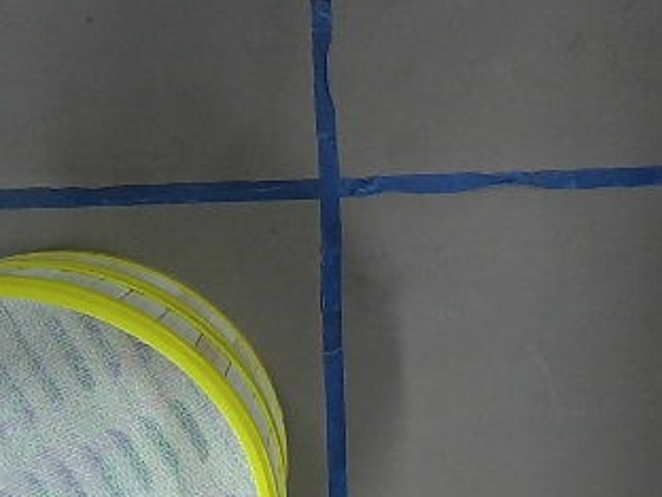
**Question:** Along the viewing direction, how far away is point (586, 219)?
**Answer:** about 20.0in

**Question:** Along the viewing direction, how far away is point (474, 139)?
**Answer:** about 19.8in

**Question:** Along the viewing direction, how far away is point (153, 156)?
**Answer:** about 19.7in

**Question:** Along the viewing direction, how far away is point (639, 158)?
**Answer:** about 20.0in

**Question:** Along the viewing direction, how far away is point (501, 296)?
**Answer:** about 20.1in

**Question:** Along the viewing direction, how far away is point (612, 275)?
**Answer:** about 20.2in

